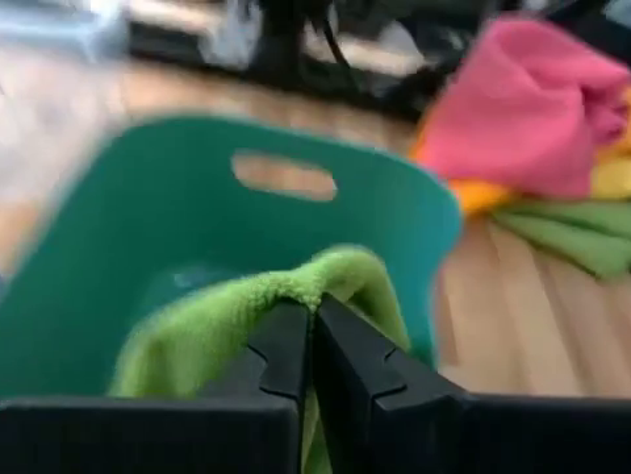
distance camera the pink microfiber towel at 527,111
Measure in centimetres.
37.0 centimetres, roughly.
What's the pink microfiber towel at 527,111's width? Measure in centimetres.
Around 13.8 centimetres across.
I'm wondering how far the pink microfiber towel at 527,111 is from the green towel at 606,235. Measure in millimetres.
That's roughly 134 millimetres.
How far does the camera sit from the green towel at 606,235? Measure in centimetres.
That's 38.0 centimetres.
